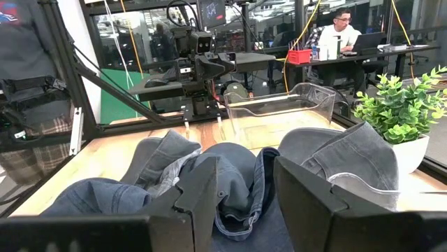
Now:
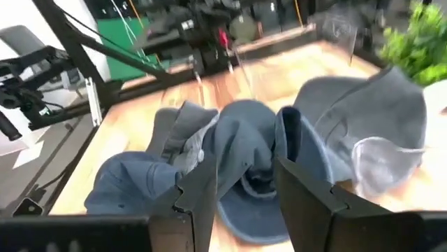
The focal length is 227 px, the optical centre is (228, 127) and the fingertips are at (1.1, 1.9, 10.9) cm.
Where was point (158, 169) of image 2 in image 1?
[127, 190]
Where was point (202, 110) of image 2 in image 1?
[185, 142]
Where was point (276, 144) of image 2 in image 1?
[255, 183]
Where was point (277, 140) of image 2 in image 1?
[256, 179]
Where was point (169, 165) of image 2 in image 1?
[140, 188]
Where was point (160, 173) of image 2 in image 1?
[128, 194]
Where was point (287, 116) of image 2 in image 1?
[267, 158]
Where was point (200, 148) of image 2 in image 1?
[177, 176]
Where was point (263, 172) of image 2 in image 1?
[238, 210]
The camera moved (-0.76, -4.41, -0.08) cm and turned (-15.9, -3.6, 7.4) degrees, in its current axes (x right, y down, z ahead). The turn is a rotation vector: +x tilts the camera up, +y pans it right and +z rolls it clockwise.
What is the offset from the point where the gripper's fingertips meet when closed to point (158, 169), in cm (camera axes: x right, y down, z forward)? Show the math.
In image 1: (127, 190)
Lens distortion: small
Without the rotation = (127, 190) rotated by (15.9, 3.6, -7.4) degrees = (152, 136)
Parallax in y = 136 − 169 = -33 px
Pixels from centre = 136 − 127 = 9 px
Depth = (focal length × move down − pixels from centre × move ahead) / parallax = (227 × (-4.41) − 9 × (-0.08)) / (-33) = (-1001.07 − (-0.72)) / (-33) = -1000.35 / (-33) = 30.3 cm
Right of the camera = (x − centre x) × depth / focal length = (158 − 228) × 30.3 / 227 = -9.3 cm
Down from the camera = (y − centre y) × depth / focal length = (169 − 127) × 30.3 / 227 = 5.6 cm
From the fingertips = (right, down, depth) − fingertips = (-9.3, 5.6, 30.3) − (1.1, 1.9, 10.9) = (-10.4, 3.7, 19.4) cm
Between the fingers? no
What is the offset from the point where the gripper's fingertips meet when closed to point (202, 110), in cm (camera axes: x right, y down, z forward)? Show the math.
In image 1: (185, 142)
Lens distortion: small
Without the rotation = (185, 142) rotated by (15.9, 3.6, -7.4) degrees = (197, 83)
Parallax in y = 83 − 110 = -27 px
Pixels from centre = 83 − 127 = -44 px
Depth = (focal length × move down − pixels from centre × move ahead) / parallax = (227 × (-4.41) − (-44) × (-0.08)) / (-27) = (-1001.07 − 3.52) / (-27) = -1004.59 / (-27) = 37.2 cm
Right of the camera = (x − centre x) × depth / focal length = (202 − 228) × 37.2 / 227 = -4.3 cm
Down from the camera = (y − centre y) × depth / focal length = (110 − 127) × 37.2 / 227 = -2.8 cm
From the fingertips = (right, down, depth) − fingertips = (-4.3, -2.8, 37.2) − (1.1, 1.9, 10.9) = (-5.4, -4.7, 26.3) cm
Between the fingers? no
